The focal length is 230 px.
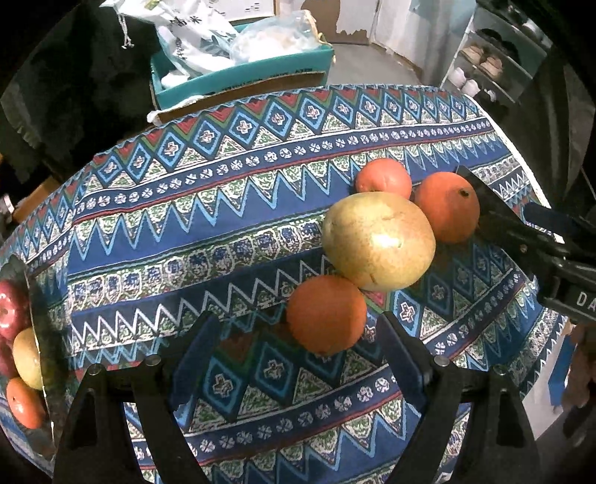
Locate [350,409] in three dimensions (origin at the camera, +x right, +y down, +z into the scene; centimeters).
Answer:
(3.7, 10.9, 12.6)

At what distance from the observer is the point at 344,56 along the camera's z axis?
100.2 cm

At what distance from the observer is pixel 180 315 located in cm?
13.9

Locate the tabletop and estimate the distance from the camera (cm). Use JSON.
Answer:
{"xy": [224, 209], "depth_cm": 17.4}

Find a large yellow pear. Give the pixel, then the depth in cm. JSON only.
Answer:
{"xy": [378, 240], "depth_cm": 10.9}

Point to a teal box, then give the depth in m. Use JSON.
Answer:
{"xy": [242, 80], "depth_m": 0.311}

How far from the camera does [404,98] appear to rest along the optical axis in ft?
0.73

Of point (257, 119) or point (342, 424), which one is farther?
point (257, 119)

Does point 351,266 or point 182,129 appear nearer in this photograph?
point 351,266

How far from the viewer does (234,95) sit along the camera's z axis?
330mm

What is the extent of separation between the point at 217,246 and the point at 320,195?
93mm

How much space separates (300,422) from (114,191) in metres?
0.24

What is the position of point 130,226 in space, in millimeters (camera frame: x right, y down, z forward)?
(-137, -21, 152)

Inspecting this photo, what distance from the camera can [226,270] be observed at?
6.17 inches

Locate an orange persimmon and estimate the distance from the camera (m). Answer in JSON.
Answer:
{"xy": [447, 209], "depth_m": 0.144}

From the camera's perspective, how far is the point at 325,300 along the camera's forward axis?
11.9cm

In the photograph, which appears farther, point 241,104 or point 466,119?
point 466,119

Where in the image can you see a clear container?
[44,356]

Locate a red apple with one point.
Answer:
(11, 309)

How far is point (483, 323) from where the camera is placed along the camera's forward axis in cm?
14.8

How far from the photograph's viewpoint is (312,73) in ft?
1.15

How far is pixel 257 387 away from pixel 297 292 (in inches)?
2.82

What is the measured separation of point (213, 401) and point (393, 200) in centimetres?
16.9
